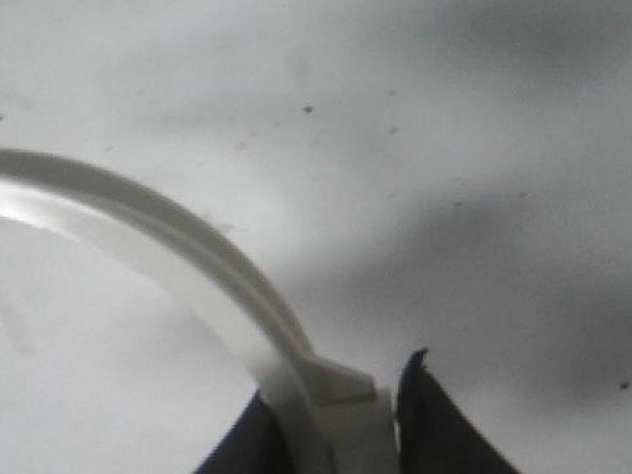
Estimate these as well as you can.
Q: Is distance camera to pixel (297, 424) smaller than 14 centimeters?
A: Yes.
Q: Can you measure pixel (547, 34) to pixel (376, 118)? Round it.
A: 5 centimeters.
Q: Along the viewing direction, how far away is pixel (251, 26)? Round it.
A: 17 centimeters.
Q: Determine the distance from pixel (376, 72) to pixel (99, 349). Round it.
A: 11 centimeters.
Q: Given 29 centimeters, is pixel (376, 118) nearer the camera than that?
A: Yes.
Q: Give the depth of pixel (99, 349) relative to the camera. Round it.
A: 19 centimeters.
